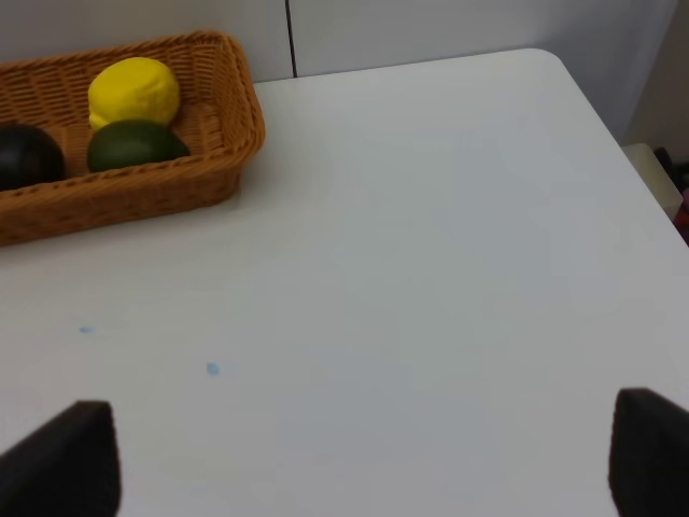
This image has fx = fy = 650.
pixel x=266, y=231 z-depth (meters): 0.512
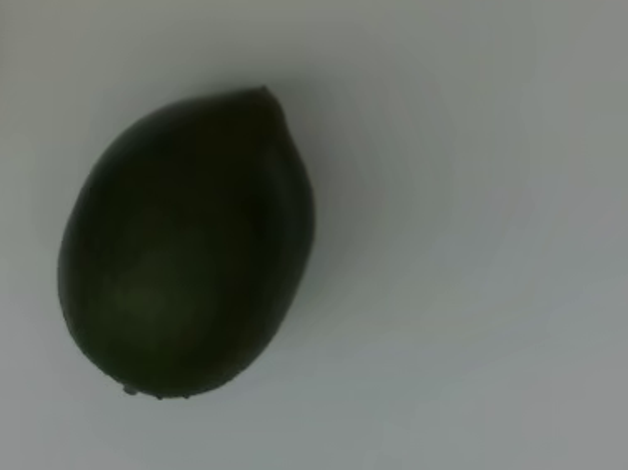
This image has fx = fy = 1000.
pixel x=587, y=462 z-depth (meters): 0.292
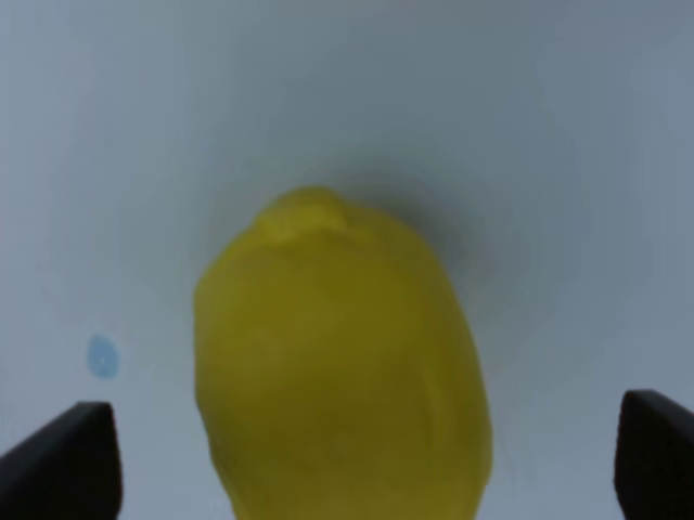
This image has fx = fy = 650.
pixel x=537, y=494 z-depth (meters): 0.217
